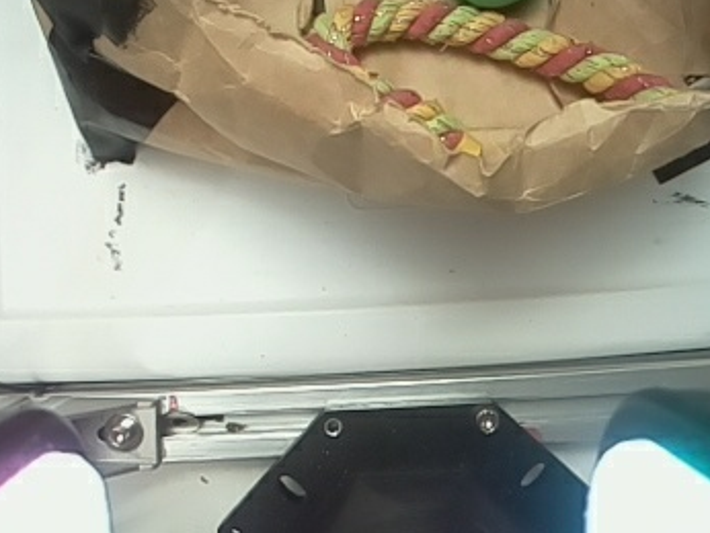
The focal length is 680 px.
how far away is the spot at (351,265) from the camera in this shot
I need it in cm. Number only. 27.9
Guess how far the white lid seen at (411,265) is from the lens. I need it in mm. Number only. 279
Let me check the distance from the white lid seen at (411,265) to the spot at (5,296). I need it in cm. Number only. 17.1
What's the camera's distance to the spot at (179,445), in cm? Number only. 27.8
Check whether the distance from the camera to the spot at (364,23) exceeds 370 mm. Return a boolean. False
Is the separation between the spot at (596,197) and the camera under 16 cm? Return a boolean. False
